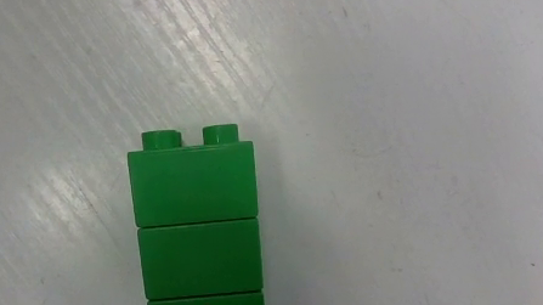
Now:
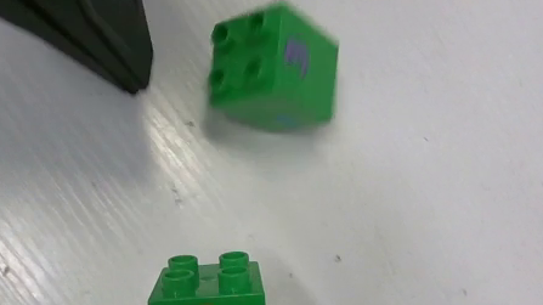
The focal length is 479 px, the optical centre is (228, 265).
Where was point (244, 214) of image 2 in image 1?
out of view
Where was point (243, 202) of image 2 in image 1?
out of view
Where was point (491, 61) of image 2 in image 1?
out of view
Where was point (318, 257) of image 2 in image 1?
out of view
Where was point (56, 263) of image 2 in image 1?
out of view
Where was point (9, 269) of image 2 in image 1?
out of view
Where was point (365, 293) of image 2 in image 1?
out of view
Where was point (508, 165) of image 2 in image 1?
out of view
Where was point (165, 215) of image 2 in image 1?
out of view
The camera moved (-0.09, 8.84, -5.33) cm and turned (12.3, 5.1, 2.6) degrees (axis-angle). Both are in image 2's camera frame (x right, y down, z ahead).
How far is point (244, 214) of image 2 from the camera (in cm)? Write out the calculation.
In image 1: out of view, so can't triangulate
Estimated depth ≈ 20.7 cm
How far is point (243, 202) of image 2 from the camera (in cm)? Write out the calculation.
In image 1: out of view, so can't triangulate
Estimated depth ≈ 20.7 cm
